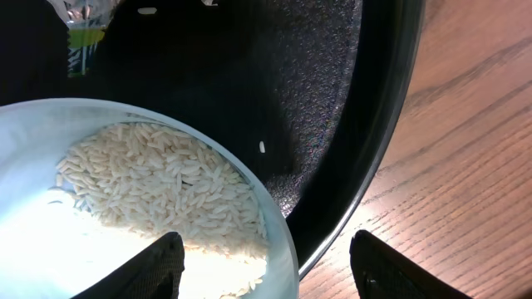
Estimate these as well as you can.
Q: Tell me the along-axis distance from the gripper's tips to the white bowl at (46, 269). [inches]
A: approx. 0.3 in
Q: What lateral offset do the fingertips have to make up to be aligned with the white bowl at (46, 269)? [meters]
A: left: 0.091 m
